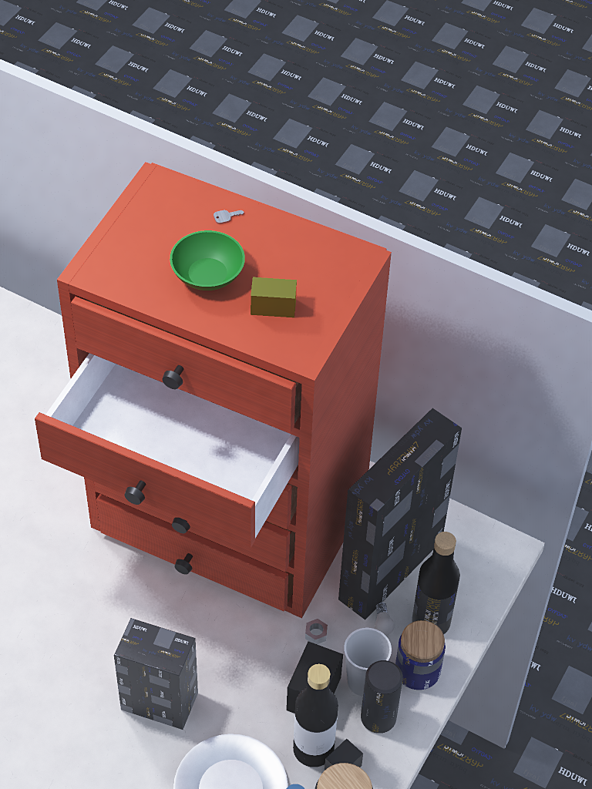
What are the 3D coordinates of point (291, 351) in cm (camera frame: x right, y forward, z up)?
(-0.5, 212.8, 5.4)

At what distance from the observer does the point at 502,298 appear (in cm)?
244.9

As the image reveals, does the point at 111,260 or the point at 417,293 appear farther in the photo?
the point at 417,293

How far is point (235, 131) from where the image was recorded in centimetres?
451.9

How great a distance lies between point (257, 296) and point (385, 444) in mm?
799

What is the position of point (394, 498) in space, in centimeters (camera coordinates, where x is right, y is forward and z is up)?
(13.8, 236.1, -14.6)

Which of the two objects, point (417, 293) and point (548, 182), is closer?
point (417, 293)

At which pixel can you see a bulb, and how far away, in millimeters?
(384, 619), 2548 millimeters

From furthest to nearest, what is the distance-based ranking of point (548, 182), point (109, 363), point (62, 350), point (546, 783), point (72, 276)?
1. point (548, 182)
2. point (546, 783)
3. point (62, 350)
4. point (109, 363)
5. point (72, 276)

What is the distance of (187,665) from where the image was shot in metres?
2.365

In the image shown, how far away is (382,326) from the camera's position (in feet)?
7.714

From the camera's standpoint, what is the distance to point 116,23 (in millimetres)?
4769

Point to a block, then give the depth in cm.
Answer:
(273, 297), 213.2 cm

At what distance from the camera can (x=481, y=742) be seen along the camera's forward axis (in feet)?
11.354

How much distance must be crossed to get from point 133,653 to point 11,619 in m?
0.303

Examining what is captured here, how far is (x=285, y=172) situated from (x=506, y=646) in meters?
1.709

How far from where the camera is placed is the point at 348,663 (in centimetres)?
243.7

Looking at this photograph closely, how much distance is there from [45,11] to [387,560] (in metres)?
2.791

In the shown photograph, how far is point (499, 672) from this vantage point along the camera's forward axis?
323.8 cm
